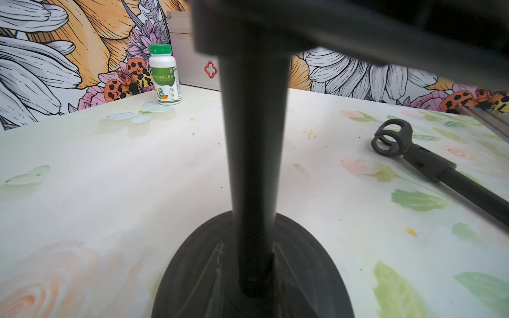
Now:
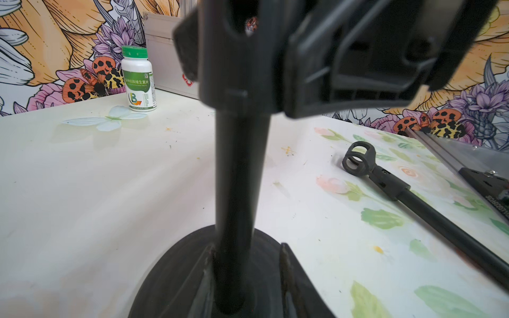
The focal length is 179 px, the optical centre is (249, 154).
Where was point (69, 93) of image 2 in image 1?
[109, 93]
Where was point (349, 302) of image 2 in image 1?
[372, 281]
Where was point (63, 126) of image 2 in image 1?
[105, 121]
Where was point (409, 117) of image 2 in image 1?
[462, 92]
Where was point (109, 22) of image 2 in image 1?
[138, 26]
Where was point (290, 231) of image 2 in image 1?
[309, 210]
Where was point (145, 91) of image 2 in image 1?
[171, 85]
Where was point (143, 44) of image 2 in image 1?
[168, 43]
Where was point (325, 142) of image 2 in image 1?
[353, 124]
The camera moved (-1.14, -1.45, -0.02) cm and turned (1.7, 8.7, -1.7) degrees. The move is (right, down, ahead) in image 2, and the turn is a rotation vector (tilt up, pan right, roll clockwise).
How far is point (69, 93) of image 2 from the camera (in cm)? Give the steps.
In image 1: (109, 93)
Lens distortion: small
Corrected for the turn = (109, 93) rotated by (-1.7, -8.7, 1.7) degrees = (63, 85)
Disparity in y = 85 − 93 = -8 px, too small to triangulate
Depth by eye ≈ 37.9 cm
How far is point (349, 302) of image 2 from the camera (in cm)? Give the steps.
In image 1: (372, 281)
Lens distortion: small, but non-square pixels can throw off triangulation
Depth by eye ≈ 13.1 cm
